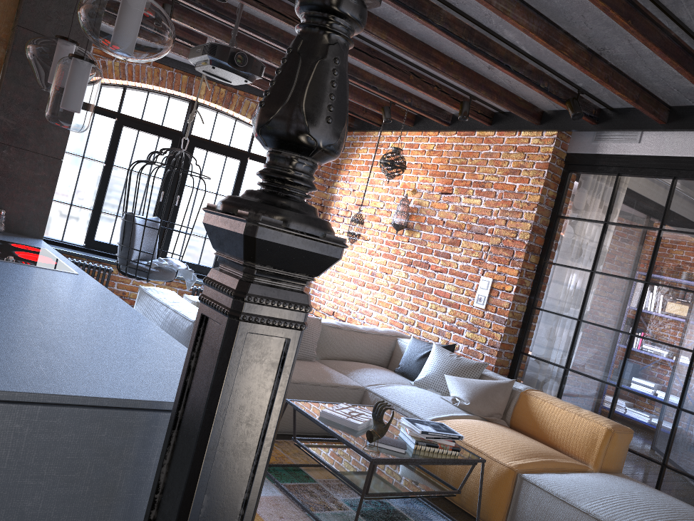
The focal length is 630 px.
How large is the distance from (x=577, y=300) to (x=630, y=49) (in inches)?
76.0

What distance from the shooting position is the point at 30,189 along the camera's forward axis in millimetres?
3797

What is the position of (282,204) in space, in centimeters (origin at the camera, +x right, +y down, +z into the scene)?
(-11, -9, 107)

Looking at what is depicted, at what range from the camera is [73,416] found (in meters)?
1.24

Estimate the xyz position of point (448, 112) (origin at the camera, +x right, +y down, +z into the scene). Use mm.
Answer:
(937, -1360, 5830)

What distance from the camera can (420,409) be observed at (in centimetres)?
406

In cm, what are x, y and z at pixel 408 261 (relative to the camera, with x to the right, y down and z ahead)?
(59, 1, 601)

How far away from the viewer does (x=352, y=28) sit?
3.65 ft

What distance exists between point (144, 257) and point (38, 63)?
2.52 meters

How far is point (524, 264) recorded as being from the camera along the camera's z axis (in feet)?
16.3

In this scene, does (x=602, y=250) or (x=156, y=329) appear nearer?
(x=156, y=329)

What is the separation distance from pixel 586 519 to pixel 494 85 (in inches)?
119

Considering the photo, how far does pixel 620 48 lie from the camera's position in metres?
3.53

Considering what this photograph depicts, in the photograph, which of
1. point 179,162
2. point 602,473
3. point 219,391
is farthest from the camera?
point 179,162

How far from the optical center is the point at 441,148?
19.5 ft

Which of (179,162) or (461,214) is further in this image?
(179,162)

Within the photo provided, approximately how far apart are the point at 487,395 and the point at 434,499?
916 millimetres

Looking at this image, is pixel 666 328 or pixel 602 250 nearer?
pixel 666 328

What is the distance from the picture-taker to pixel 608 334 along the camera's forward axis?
14.7 ft

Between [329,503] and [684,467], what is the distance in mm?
2328

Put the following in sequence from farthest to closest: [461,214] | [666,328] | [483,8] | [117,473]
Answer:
[461,214], [666,328], [483,8], [117,473]

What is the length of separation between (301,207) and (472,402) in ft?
11.3

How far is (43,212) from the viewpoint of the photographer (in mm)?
3855
